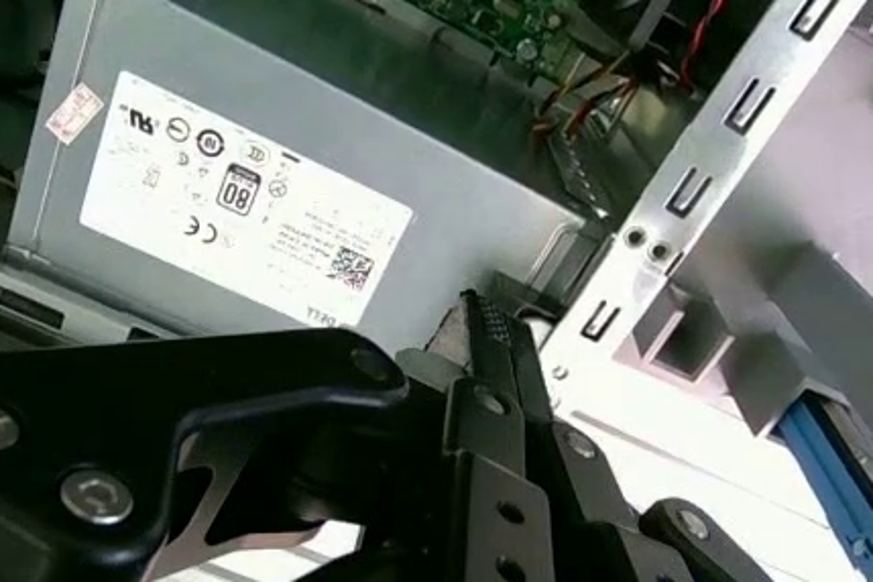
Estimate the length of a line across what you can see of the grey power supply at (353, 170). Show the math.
True size ≈ 13.5 cm
Endpoints: (44, 95), (582, 226)
Size in the image = √((582 - 44)² + (226 - 95)²) = 554 px
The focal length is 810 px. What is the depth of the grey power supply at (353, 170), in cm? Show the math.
Depth = focal length × true size / size in the image = 810 × 13.5 / 554 = 19.7 cm
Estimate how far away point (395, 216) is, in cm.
20.5
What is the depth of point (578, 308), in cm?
20.2
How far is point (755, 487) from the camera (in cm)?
43.9
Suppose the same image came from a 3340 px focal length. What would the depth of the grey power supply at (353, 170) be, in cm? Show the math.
Depth = focal length × true size / size in the image = 3340 × 13.5 / 554 = 81.4 cm
